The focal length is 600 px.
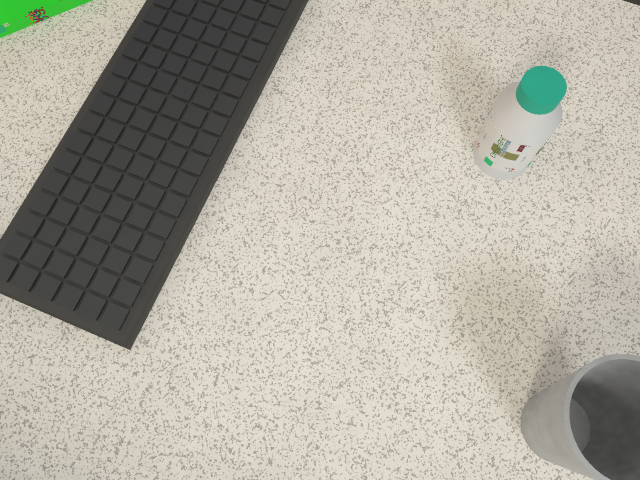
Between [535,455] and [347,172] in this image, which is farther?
[347,172]

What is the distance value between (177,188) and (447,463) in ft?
0.939

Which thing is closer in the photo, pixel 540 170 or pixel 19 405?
pixel 19 405

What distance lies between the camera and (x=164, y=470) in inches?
16.71

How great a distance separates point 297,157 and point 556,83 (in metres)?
0.205

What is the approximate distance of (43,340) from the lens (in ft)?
1.489

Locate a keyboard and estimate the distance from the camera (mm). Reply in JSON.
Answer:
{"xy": [141, 162], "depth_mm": 481}

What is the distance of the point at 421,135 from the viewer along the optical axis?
0.506m

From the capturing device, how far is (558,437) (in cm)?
34.2

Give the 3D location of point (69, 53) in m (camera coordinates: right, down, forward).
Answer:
(-0.221, -0.165, 0.533)

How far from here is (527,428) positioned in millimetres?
412

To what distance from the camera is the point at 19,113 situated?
0.515 m

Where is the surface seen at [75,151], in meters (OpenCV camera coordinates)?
(-0.196, -0.071, 0.485)

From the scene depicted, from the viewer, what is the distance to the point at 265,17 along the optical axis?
524 mm

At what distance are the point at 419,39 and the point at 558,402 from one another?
33.5 cm

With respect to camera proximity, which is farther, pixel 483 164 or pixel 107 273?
pixel 483 164

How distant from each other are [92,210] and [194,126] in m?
0.105

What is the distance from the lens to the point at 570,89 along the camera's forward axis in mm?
519
